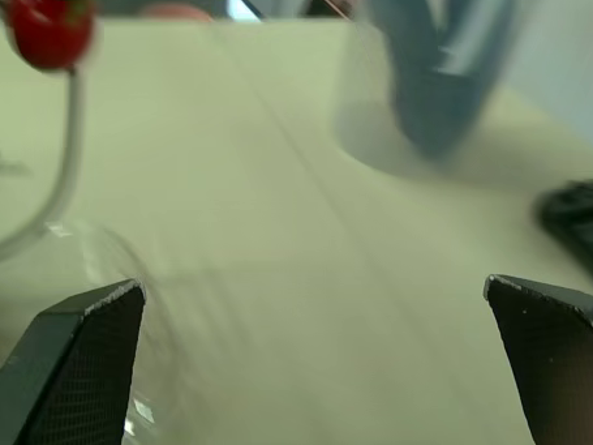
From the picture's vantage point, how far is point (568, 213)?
493mm

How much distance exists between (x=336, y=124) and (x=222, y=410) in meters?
0.363

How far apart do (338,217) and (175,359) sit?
0.693ft

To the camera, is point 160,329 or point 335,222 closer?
point 160,329

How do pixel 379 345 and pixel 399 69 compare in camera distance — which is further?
pixel 399 69

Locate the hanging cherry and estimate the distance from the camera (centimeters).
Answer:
[48, 17], 15.6 centimeters

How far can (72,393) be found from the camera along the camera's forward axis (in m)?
0.064

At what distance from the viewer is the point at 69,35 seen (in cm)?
16.0

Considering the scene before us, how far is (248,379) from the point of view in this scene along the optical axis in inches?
13.02

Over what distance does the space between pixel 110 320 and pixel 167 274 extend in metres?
0.317

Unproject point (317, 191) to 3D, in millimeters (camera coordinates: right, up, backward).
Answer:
(19, 30, -502)

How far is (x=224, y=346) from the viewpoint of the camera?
1.135 feet

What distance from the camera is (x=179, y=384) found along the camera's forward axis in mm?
317

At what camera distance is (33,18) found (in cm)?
15.5

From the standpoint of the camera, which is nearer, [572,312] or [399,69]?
[572,312]

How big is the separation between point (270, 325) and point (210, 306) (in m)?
0.046

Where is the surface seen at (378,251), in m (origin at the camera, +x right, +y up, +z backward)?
(0.071, -0.026, -0.451)

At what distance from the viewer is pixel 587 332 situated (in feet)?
0.236
